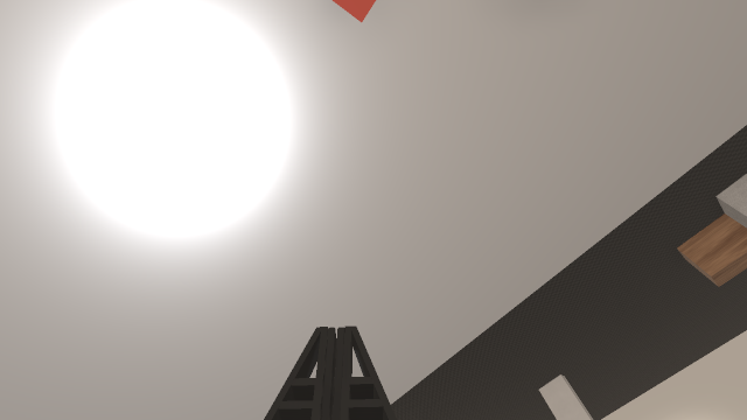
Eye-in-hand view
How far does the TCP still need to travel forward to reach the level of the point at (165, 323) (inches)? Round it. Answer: Approx. 7 inches.
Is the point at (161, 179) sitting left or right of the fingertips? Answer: Left, as far as I can tell.
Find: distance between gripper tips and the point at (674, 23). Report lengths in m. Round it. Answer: Approximately 0.39 metres.
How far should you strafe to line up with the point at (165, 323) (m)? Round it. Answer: It comes to 0.19 metres left.
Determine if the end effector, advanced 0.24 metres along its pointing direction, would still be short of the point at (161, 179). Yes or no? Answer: No
